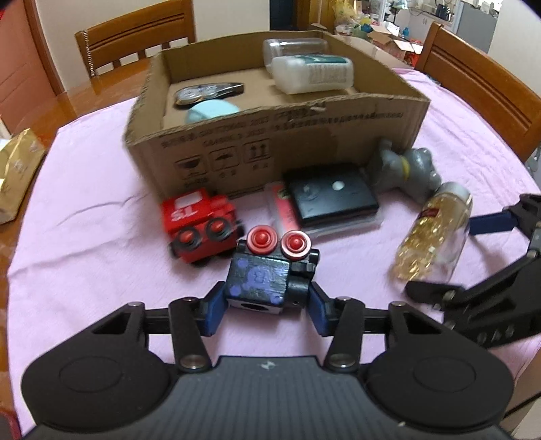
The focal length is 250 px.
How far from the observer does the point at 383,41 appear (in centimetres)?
211.1

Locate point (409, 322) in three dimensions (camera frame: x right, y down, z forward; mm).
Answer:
(54, 36, 81)

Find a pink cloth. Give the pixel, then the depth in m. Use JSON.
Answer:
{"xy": [84, 203], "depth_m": 0.205}

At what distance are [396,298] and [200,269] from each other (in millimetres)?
141

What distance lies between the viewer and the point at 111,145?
0.828 ft

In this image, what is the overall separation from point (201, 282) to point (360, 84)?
28.5 centimetres

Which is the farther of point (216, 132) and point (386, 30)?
point (386, 30)

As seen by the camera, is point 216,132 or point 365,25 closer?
point 216,132

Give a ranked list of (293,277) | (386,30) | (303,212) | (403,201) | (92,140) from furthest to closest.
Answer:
1. (386,30)
2. (92,140)
3. (403,201)
4. (303,212)
5. (293,277)

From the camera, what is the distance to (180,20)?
53.5 centimetres

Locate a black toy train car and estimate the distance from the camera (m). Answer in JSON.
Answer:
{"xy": [270, 274], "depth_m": 0.135}

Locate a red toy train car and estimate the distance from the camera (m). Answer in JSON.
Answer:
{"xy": [199, 225], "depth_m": 0.162}

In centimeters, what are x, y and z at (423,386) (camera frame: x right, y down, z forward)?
(3.8, 3.9, 4.4)

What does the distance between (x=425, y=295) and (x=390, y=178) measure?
0.10 m

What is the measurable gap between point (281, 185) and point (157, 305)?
0.427ft

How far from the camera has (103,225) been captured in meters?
0.19

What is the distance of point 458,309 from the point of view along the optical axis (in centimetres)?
9.9

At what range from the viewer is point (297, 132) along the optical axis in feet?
0.55

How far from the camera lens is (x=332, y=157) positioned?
7.80 inches

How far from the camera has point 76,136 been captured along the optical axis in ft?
0.90
